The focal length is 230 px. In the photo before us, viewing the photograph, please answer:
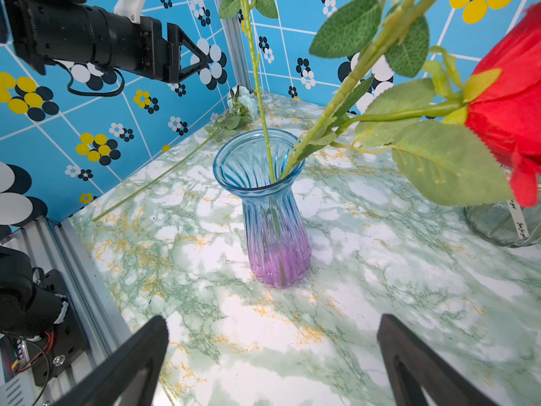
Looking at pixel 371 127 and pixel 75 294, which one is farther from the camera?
pixel 75 294

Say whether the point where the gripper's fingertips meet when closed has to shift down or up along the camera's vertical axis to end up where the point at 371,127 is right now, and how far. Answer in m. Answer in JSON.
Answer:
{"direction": "up", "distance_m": 0.095}

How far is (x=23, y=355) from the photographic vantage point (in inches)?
13.75

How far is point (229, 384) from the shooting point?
0.303 m

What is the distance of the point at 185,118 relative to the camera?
77.2 centimetres

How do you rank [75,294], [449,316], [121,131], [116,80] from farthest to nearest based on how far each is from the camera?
[121,131], [116,80], [75,294], [449,316]

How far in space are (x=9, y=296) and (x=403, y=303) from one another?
557mm

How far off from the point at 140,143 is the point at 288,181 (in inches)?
25.56

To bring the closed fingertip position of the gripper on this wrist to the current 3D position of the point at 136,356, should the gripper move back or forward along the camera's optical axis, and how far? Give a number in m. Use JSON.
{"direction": "back", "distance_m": 0.023}

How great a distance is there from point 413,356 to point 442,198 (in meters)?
0.069

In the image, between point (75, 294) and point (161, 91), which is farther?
point (161, 91)

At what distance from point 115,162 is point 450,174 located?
779 millimetres

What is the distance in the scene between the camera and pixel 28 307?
1.109ft

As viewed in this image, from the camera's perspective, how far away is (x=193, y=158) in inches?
24.85

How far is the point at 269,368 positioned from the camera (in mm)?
309

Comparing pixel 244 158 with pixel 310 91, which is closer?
pixel 244 158

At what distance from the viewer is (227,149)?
0.265 m

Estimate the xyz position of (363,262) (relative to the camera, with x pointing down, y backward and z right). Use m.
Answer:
(0.092, -0.386, 0.157)

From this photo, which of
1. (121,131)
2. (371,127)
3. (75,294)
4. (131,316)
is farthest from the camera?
(121,131)

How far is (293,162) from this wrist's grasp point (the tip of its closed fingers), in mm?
139

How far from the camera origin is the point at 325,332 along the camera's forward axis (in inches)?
12.92

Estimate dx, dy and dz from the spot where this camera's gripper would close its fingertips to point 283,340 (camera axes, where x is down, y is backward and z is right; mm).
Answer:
(134, -232, 20)

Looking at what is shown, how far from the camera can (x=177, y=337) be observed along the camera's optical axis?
1.139 feet

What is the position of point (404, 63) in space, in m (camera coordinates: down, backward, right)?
(-0.062, -0.107, 0.064)

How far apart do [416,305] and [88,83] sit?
2.641 ft

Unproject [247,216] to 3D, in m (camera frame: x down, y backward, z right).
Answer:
(0.015, -0.277, -0.028)

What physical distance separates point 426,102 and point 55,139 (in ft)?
2.434
